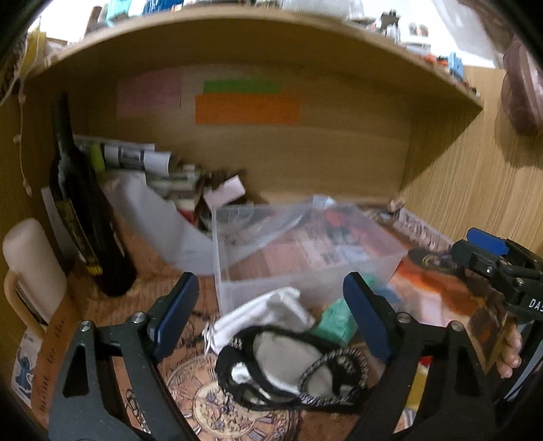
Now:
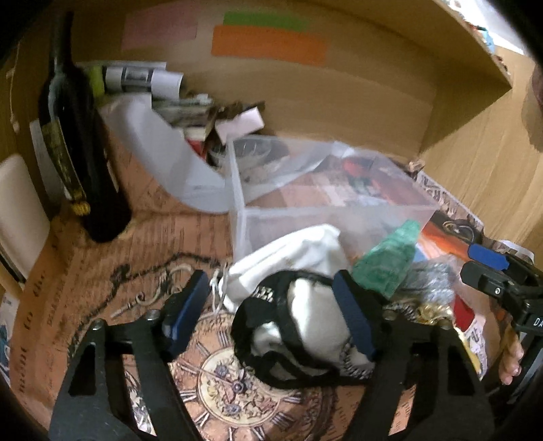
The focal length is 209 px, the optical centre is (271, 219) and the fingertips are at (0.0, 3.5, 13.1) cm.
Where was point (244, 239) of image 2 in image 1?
[225, 300]
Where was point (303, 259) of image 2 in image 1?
[268, 317]
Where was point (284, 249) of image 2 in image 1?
[254, 310]
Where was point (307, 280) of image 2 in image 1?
[270, 332]
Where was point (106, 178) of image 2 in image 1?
[114, 245]
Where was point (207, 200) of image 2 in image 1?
[199, 263]
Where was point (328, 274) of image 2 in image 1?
[287, 328]
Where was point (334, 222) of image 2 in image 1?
[296, 285]
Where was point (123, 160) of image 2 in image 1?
[127, 233]
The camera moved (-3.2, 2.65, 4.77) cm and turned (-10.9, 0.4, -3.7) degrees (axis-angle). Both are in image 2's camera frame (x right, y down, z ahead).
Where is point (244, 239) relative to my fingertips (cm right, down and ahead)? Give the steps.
In image 1: (225, 300)
Lens distortion: too large to triangulate
Depth by eye ~ 15.5 cm
Right of the camera = (x - centre x) * depth / focal length = (244 - 271) * 15.5 / 209 = -2.0 cm
Down from the camera = (y - centre y) * depth / focal length = (239 - 219) * 15.5 / 209 = 1.5 cm
Offset = (right, down, depth) - fingertips = (-2.0, 1.5, 15.5) - (0.0, 3.5, 13.1) = (-2.0, -2.0, 2.4) cm
Would the fingertips close on that exact spot? no
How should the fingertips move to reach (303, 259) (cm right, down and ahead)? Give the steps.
In image 1: (268, 317)
Lens distortion: small
Corrected for the turn = (268, 317) rotated by (10.9, -0.4, 3.7) degrees = (262, 272)
Disparity in x = 262 - 303 = -41 px
Pixels from centre = 262 - 271 = -9 px
Depth = (focal length * move right - pixels from centre * move ahead) / disparity = (209 * (-3.2) - (-9) * 4.77) / (-41) = (-668.8 - (-42.93)) / (-41) = -625.87 / (-41) = 15.3 cm
Right of the camera = (x - centre x) * depth / focal length = (303 - 271) * 15.3 / 209 = 2.3 cm
Down from the camera = (y - centre y) * depth / focal length = (259 - 219) * 15.3 / 209 = 2.9 cm
Offset = (right, down, depth) - fingertips = (2.3, 2.9, 15.3) - (0.0, 3.5, 13.1) = (2.3, -0.6, 2.2) cm
Would the fingertips close on that exact spot? no
